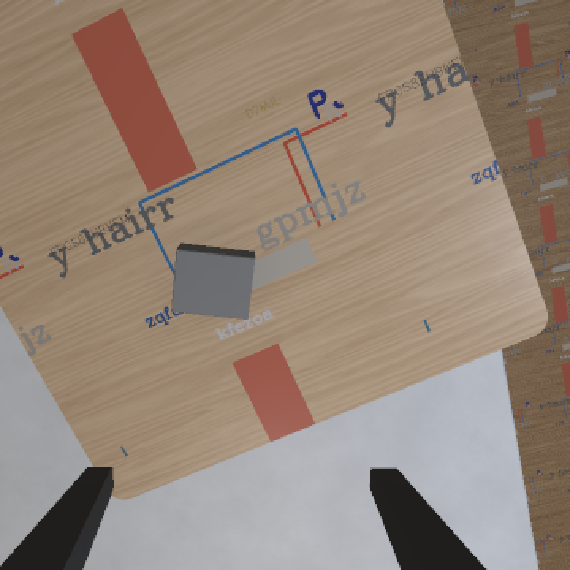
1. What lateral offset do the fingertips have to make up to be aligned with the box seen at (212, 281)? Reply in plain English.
2.2 cm left to line up with the box seen at (212, 281).
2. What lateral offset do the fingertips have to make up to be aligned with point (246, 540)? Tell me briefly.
0.5 cm right to line up with point (246, 540).
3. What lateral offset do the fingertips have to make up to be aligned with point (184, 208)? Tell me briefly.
4.6 cm left to line up with point (184, 208).
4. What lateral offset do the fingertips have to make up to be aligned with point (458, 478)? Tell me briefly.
19.9 cm right to line up with point (458, 478).
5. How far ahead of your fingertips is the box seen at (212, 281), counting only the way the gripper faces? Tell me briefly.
28.7 cm ahead.
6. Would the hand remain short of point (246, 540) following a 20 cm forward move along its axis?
Yes
